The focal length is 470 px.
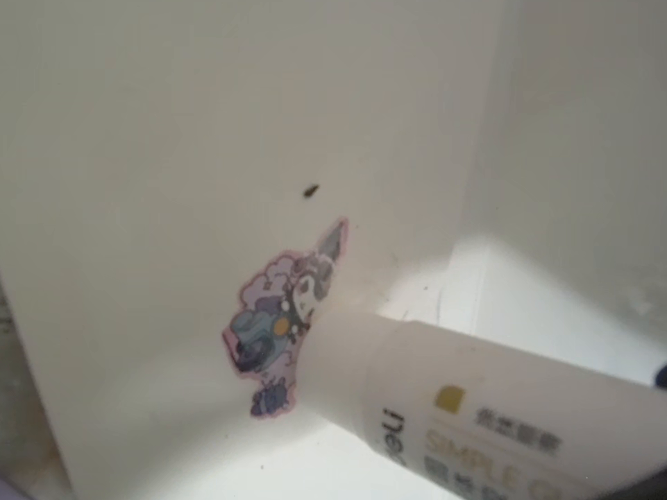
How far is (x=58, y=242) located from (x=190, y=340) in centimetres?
2.7

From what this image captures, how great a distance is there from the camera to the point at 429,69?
97 mm

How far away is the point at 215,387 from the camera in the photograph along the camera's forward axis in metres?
0.086

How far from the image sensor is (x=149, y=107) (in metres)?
0.067

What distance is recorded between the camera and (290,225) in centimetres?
8.7

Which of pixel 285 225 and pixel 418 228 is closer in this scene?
pixel 285 225

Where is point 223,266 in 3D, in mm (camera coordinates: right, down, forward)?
(-20, 3, 81)

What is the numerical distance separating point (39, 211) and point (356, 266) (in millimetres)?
60

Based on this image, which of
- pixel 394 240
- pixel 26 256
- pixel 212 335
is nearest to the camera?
pixel 26 256

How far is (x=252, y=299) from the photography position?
86 millimetres

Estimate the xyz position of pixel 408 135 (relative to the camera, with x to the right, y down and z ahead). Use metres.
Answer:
(0.014, -0.021, 0.099)

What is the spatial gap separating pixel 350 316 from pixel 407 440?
2.7cm

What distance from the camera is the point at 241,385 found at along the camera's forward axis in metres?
0.090

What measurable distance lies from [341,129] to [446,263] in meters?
0.046

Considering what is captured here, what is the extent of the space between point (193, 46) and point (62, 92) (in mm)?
19

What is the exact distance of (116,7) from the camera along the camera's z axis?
62 millimetres

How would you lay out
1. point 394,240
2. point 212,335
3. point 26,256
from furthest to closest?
point 394,240 → point 212,335 → point 26,256

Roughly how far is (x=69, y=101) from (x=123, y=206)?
0.048 feet

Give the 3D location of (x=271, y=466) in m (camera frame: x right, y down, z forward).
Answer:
(-0.014, 0.047, 0.102)

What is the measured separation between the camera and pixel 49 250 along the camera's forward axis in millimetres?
63

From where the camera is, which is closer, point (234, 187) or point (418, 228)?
point (234, 187)

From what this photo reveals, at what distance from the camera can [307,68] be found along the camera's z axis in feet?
0.264
